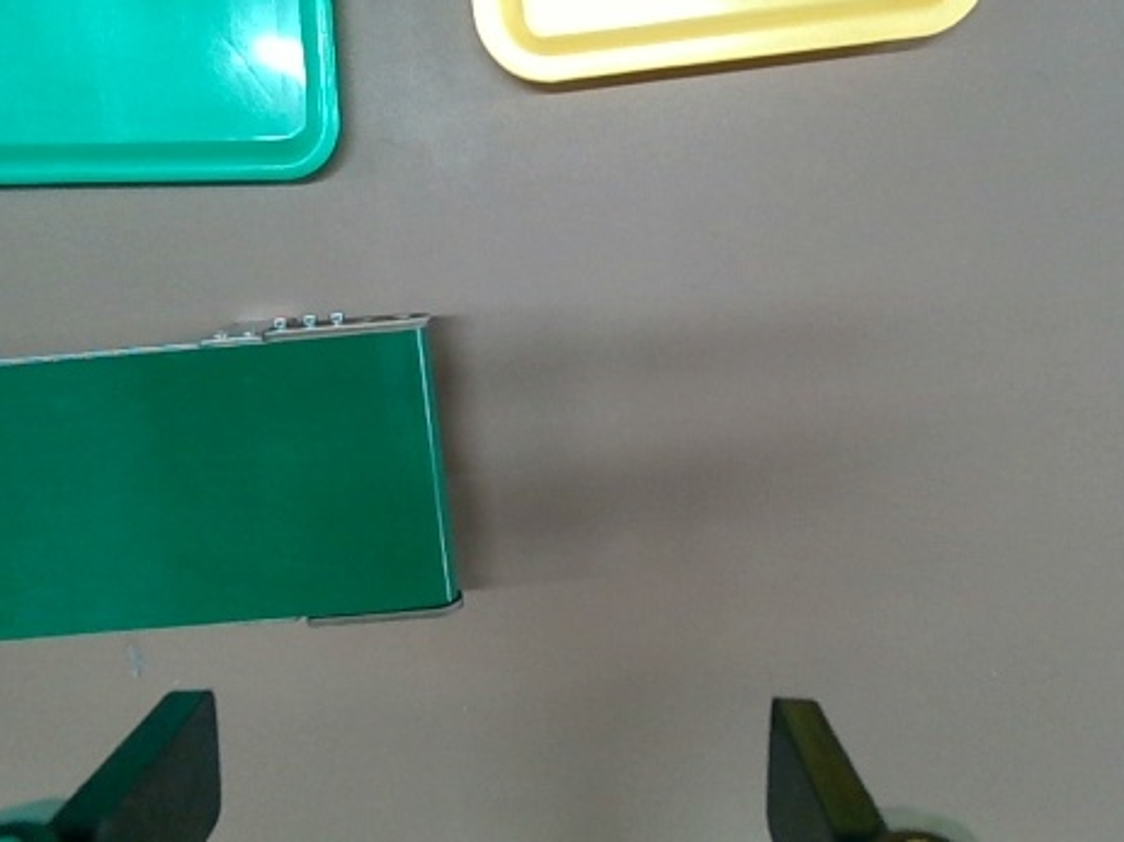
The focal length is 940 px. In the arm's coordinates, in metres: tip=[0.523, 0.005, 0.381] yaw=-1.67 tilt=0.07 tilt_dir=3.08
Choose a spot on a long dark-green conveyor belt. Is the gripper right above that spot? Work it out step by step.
Long dark-green conveyor belt: at (100, 501)
Going straight down, the gripper lands at: (537, 361)
Error right in the image ≈ -0.226 m
Error up in the image ≈ -0.059 m
Image right, in the arm's axes = (cos(yaw), sin(yaw)) = (cos(-1.67), sin(-1.67)) = (-0.099, -0.995)
Image up, in the arm's axes = (-sin(yaw), cos(yaw)) = (0.995, -0.099)
Move = error right × image right + error up × image up = -0.226 × (-0.099, -0.995) + (-0.059) × (0.995, -0.099) = (-0.036, 0.231) m
Target = tip + move = (0.523, 0.005) + (-0.036, 0.231) = (0.487, 0.236) m
Length of the move = √((-0.036)² + 0.231²) = 0.234 m
Lined up (within 0.02 m)? 0.234 ≥ 0.02, so no
